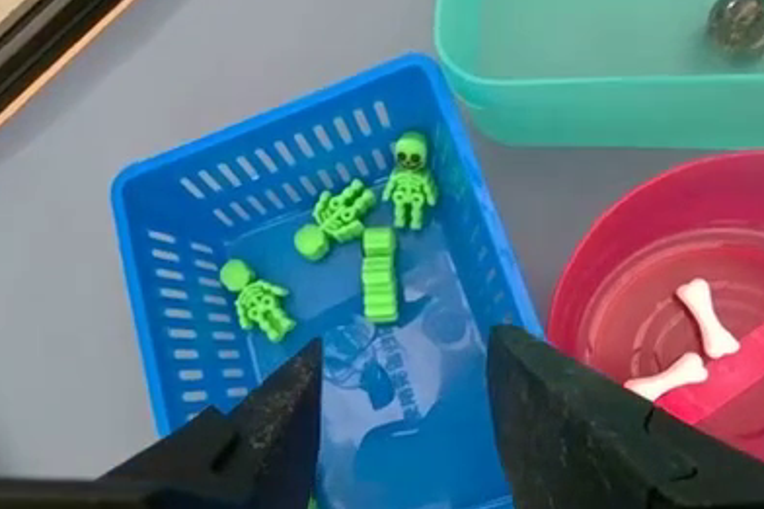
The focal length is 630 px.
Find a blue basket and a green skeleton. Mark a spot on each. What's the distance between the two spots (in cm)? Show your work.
Blue basket: at (211, 201), depth ≈ 22.9 cm
Green skeleton: at (258, 307), depth ≈ 23.3 cm
Gap across the image ≈ 4.2 cm
Depth gap = 23.3 - 22.9 = 0.4 cm
Distance = √(gap across the image² + depth gap²) = √(4.2² + 0.4²) = 4.2 cm
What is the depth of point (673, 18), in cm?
23.1
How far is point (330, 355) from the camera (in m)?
0.233
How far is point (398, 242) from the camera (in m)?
0.235
